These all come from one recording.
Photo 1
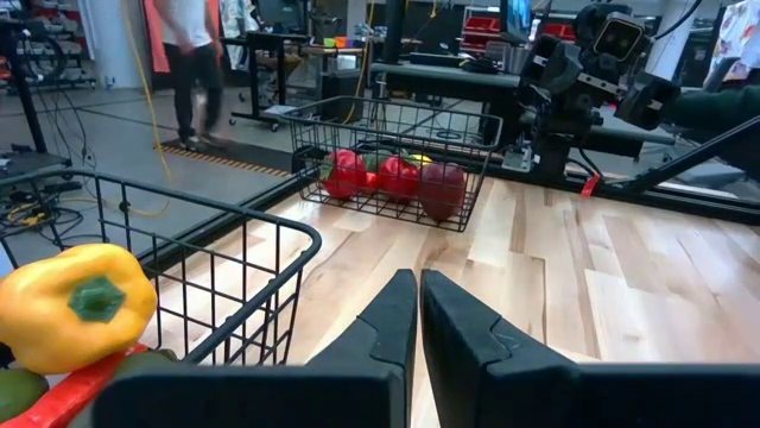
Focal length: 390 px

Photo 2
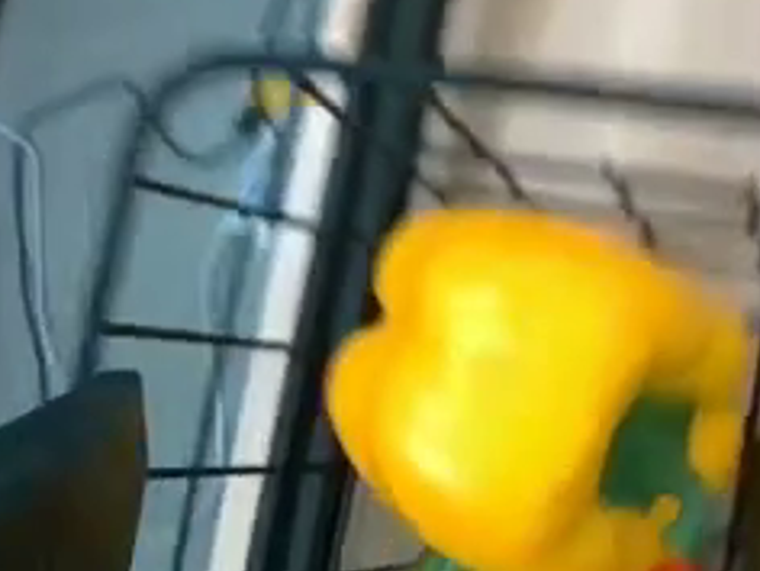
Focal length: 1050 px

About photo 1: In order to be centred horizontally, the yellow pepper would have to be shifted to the right.
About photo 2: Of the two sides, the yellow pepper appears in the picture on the right.
